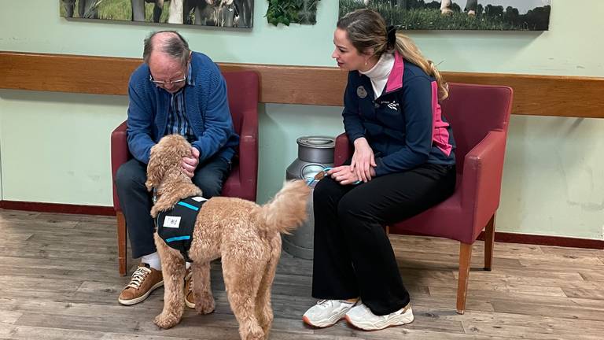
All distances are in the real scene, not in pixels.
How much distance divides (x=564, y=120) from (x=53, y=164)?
286cm

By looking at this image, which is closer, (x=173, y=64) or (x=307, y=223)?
(x=173, y=64)

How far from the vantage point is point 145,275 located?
9.36 feet

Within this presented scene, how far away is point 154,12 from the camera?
11.3ft

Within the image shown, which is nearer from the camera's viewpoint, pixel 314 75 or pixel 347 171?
pixel 347 171

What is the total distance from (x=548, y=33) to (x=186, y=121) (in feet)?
6.21

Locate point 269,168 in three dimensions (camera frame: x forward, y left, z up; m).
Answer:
(3.68, 0.19, 0.01)

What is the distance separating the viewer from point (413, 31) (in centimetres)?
338

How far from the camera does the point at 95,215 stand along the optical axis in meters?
3.81

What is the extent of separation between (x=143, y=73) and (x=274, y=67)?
77 centimetres

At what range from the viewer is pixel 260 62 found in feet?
11.5

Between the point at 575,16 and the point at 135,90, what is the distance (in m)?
2.20

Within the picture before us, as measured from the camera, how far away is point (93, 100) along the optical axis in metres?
3.63

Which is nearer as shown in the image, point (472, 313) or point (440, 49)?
point (472, 313)

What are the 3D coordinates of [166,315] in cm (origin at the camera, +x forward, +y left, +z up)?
(256, 53, -58)

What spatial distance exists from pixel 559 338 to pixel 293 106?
177 cm

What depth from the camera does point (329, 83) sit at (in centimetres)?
335

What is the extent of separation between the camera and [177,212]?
7.70 feet

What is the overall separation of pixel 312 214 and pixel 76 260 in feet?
3.89

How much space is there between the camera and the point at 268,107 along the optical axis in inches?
141

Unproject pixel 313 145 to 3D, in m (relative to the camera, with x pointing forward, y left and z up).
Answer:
(3.19, -0.06, 0.12)
